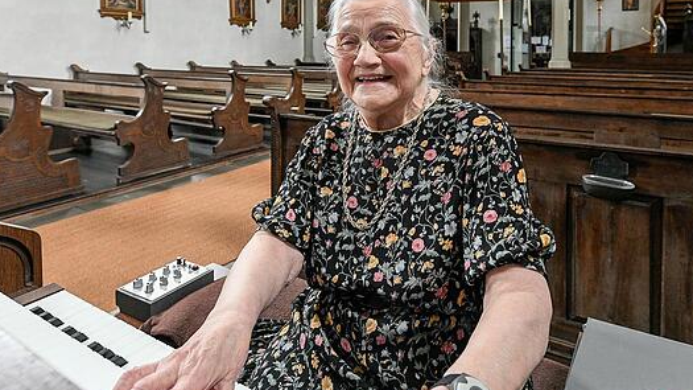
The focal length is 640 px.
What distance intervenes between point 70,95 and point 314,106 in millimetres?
3169

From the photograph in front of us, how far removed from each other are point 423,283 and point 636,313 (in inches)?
52.9

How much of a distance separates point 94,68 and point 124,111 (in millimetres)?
1033

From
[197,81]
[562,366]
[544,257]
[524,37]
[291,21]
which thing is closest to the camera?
[544,257]

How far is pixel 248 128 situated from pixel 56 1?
3484mm

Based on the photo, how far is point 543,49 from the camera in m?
17.3

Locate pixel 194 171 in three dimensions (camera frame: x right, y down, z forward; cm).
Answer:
(-150, -23, 634)

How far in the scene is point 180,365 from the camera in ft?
3.21

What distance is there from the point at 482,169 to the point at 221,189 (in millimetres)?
4411

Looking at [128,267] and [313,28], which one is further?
[313,28]

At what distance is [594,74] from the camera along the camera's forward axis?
6.60 meters

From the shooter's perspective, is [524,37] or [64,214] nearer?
[64,214]

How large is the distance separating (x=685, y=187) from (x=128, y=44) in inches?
356

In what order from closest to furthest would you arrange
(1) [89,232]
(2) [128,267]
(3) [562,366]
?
1. (3) [562,366]
2. (2) [128,267]
3. (1) [89,232]

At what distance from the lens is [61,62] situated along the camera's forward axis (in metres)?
8.80

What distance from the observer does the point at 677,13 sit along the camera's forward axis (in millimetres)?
17477

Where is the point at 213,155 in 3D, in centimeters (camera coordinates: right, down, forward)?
(-147, -43, 707)

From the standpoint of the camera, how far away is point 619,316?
232 cm

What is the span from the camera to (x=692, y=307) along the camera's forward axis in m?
2.17

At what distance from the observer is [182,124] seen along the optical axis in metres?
8.47

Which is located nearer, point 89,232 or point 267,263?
point 267,263

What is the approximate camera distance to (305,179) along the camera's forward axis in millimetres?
1520

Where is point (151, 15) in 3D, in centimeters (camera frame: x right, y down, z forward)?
(-306, -281, 1009)
